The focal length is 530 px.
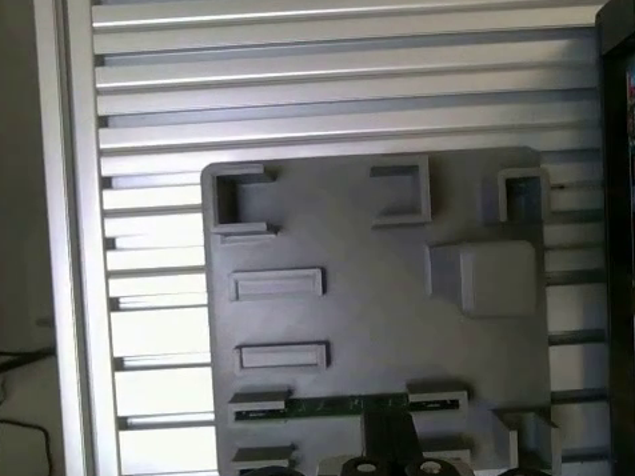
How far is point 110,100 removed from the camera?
358 mm

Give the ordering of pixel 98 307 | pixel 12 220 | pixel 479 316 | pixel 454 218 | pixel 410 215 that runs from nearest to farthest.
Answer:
1. pixel 479 316
2. pixel 410 215
3. pixel 454 218
4. pixel 98 307
5. pixel 12 220

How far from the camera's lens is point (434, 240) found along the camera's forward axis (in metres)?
0.33

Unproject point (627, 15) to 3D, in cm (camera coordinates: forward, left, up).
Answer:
(29.0, -17.4, 12.5)

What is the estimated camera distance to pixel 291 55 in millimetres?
351

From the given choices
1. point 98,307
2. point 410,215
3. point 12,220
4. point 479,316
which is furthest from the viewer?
point 12,220

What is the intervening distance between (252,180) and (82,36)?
15.4 cm

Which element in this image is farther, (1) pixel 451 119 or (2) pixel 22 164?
(2) pixel 22 164

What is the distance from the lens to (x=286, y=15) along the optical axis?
353mm

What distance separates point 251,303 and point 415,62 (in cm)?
18.9

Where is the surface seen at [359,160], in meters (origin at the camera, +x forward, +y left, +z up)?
(0.337, -0.027, 0.049)

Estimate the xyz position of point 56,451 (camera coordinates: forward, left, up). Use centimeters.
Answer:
(125.3, 62.3, -51.1)

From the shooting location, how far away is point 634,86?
30.8cm

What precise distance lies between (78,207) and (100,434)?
5.99 inches

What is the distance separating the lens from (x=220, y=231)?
302 millimetres

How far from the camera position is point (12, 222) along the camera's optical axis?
1.23 metres

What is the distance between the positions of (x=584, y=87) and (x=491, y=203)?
109mm

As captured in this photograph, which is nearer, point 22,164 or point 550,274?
point 550,274

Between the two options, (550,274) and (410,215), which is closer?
(410,215)

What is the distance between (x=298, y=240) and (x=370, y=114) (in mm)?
95

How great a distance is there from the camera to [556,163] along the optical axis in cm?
33.7

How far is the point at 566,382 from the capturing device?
33.3cm

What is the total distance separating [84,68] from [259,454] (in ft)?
0.90
